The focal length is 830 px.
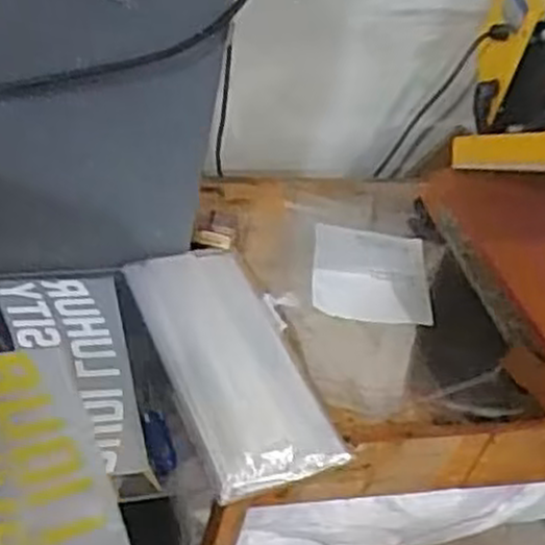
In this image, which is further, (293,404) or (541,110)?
(541,110)

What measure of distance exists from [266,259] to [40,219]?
1.017 ft

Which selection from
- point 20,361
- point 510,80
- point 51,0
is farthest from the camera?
point 510,80

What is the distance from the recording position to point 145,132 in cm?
98.6

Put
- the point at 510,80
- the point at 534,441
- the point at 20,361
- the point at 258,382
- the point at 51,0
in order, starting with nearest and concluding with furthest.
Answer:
the point at 20,361 < the point at 51,0 < the point at 258,382 < the point at 534,441 < the point at 510,80

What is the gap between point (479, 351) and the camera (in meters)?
1.090

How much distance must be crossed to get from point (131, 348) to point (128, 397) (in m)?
0.070

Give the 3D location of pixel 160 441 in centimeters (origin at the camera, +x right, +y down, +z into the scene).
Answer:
(-12.3, 18.6, 89.7)

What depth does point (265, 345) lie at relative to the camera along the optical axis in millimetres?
1024

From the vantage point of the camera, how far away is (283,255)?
3.857ft

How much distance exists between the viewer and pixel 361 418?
0.977m

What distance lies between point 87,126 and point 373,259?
0.447m

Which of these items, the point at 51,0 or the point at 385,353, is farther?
the point at 385,353

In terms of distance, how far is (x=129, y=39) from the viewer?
89.4cm

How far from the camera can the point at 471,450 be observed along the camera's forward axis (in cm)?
106.0

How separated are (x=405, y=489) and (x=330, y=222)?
407mm

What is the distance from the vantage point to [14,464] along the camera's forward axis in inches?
23.69

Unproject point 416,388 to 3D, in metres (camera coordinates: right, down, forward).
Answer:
(0.179, 0.145, 1.040)

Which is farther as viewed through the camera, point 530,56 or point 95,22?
point 530,56

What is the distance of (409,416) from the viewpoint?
3.213ft

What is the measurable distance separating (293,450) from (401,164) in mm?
667

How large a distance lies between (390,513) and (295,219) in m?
0.461

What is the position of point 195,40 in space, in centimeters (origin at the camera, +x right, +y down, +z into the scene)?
(-8.0, -23.5, 88.6)
